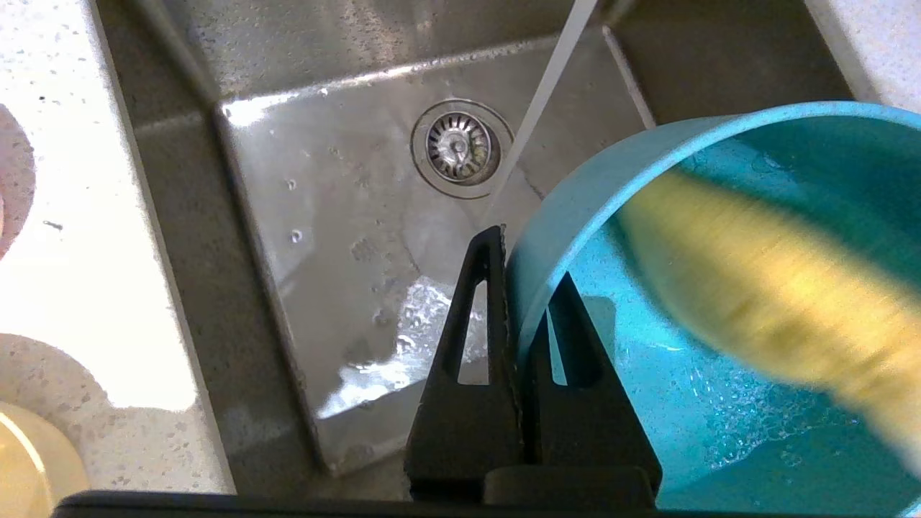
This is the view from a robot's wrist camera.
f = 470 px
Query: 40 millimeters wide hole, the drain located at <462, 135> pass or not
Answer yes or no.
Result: No
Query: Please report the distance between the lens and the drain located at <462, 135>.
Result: 512 millimeters
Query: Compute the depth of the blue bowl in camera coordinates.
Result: 124 millimeters
